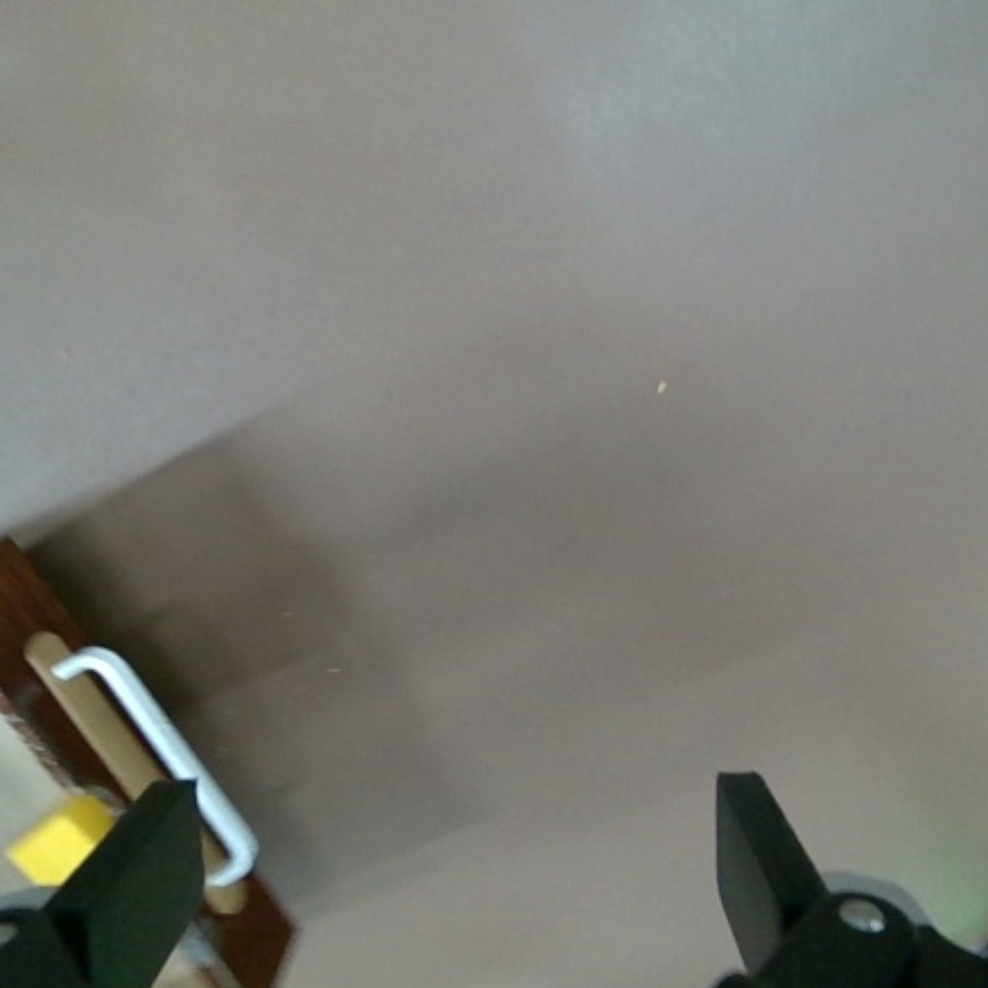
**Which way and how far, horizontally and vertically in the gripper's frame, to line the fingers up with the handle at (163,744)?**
Left by 19.2 cm and down by 13.7 cm.

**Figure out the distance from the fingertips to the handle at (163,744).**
Roughly 40.5 cm.

